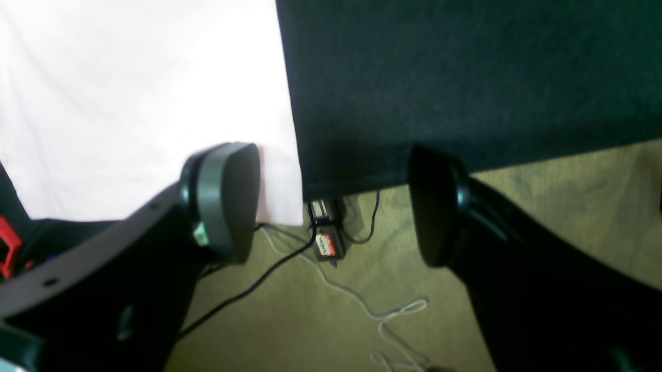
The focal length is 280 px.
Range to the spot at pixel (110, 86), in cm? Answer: It's about 12.8 centimeters away.
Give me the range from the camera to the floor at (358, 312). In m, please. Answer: Around 1.101 meters.
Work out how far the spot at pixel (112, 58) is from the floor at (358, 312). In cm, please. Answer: About 113.7 centimeters apart.
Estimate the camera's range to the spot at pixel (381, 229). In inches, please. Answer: 37.2 inches.
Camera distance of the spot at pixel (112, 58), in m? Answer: Somewhere near 0.123 meters.
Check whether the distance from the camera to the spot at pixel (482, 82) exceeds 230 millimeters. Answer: no
